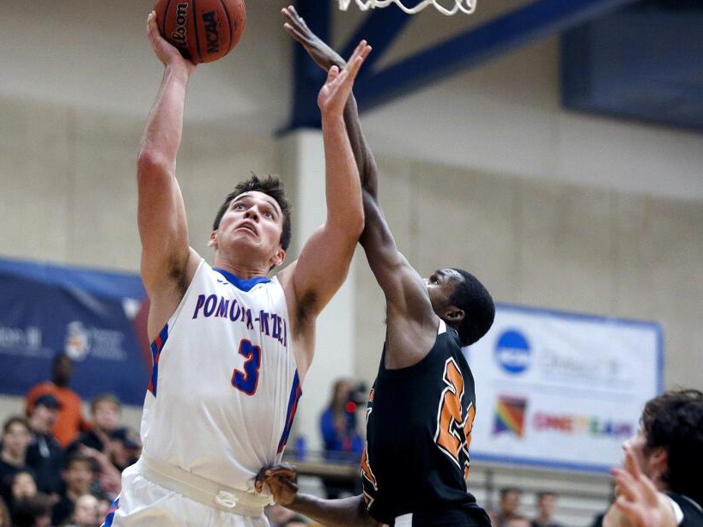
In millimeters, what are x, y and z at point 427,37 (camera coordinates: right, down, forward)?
(1023, -3069, 19510)

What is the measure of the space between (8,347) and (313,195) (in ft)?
14.0

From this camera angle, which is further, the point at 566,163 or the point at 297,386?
the point at 566,163

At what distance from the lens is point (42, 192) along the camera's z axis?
1699 cm

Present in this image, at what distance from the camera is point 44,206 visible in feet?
55.7

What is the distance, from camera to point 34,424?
43.4 ft

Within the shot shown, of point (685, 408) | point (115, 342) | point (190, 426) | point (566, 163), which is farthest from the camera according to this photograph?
point (566, 163)

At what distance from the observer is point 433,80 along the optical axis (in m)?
17.8

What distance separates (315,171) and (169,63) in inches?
484

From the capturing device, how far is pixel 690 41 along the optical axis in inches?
759

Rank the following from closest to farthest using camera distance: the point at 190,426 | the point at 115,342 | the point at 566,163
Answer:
the point at 190,426, the point at 115,342, the point at 566,163

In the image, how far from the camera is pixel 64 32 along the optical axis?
56.6ft

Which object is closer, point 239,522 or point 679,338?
point 239,522

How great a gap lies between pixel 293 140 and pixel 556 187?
4.30m

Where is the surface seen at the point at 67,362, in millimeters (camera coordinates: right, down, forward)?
(-2929, 1023, 14669)

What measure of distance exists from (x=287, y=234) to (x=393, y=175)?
13.3 m

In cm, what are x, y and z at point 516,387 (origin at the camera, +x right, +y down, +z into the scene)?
(216, 163, 1889)

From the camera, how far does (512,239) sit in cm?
2005

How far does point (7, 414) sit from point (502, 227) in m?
7.45

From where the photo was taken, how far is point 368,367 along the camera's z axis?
18.7 metres

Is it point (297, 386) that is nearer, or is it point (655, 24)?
point (297, 386)

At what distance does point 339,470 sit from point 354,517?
30.5 ft

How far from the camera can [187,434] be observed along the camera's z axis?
212 inches
